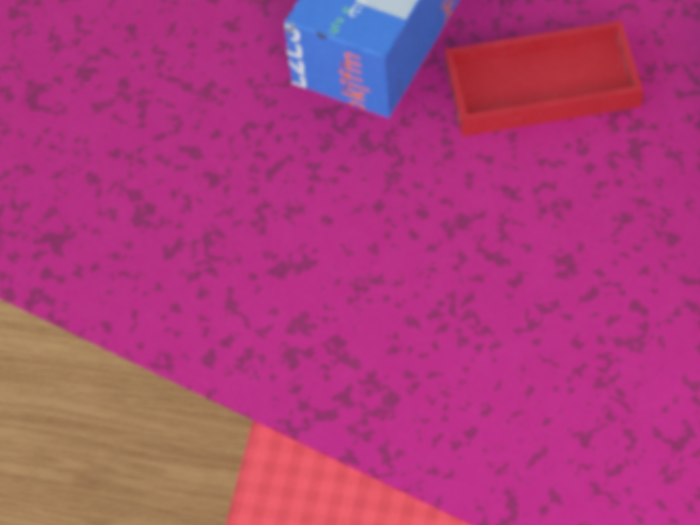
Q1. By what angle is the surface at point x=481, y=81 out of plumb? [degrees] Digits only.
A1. 90

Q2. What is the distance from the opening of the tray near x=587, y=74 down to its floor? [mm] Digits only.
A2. 8

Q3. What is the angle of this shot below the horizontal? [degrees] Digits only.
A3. 57

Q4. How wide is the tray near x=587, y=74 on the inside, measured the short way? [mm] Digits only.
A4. 31

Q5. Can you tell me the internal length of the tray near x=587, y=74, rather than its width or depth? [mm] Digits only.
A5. 68

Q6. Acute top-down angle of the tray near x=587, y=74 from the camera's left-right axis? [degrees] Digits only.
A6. 9

